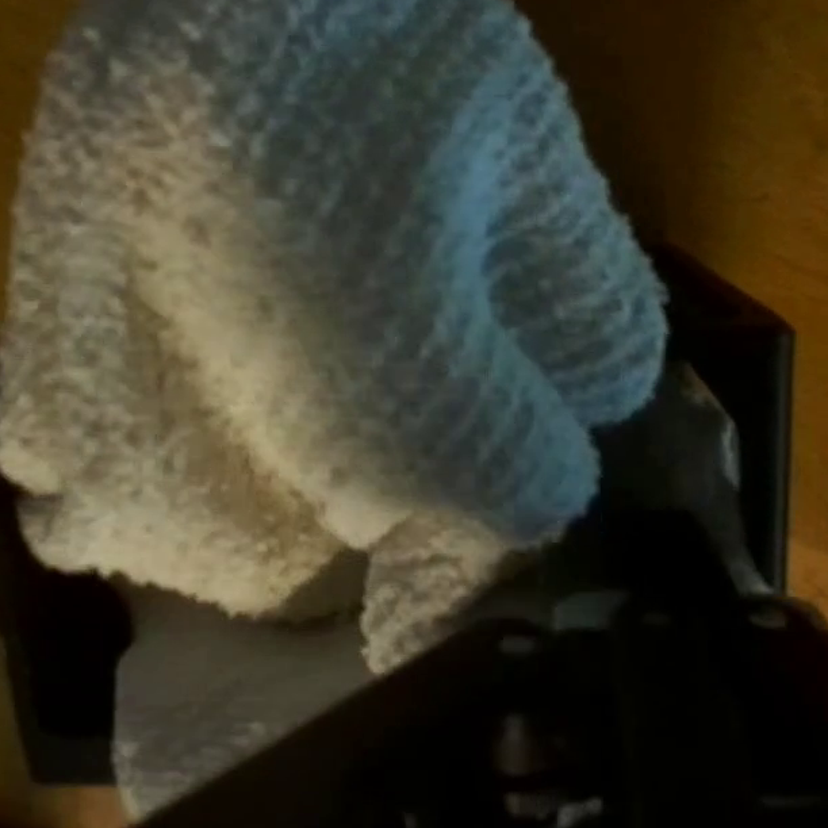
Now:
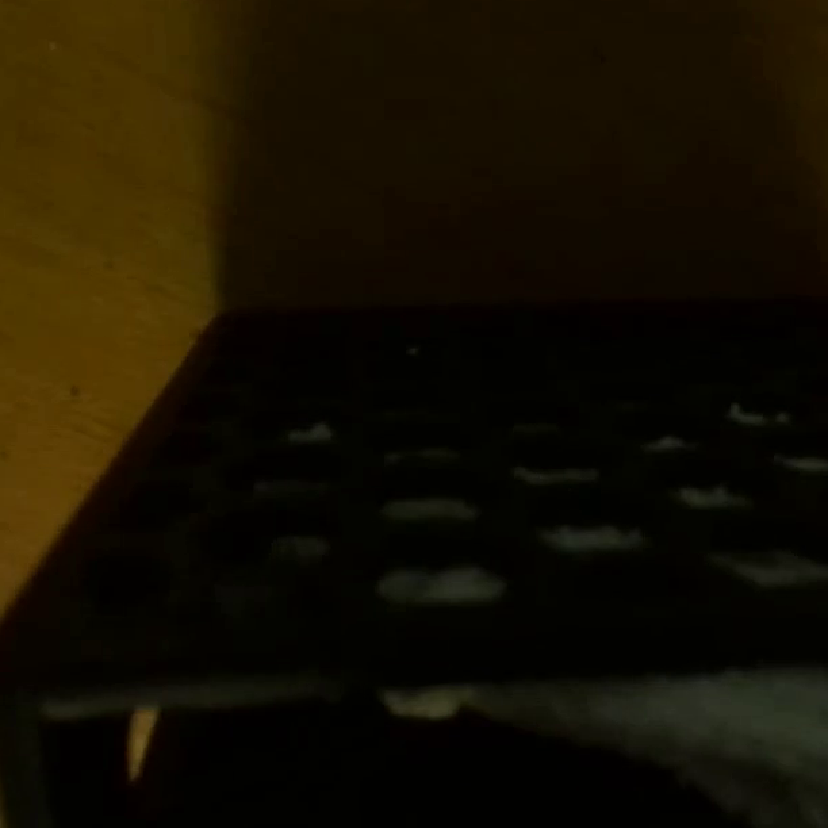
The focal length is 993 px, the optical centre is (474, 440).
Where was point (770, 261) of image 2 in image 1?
[633, 240]
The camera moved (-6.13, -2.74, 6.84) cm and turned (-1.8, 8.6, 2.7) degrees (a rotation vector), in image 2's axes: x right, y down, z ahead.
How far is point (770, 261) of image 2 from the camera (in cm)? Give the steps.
Same point in image 1: (633, 240)
Lens distortion: small
Without the rotation = (633, 240) rotated by (1.8, -8.6, -2.7) degrees = (473, 206)
Disparity in x = 473 - 770 = -297 px
Pixels from centre = 473 - 474 = -1 px
Depth = (focal length * move right - pixels from centre * move ahead) / disparity = (993 * (-6.13) - (-1) * 6.84) / (-297) = (-6087.09 - (-6.84)) / (-297) = -6080.25 / (-297) = 20.5 cm
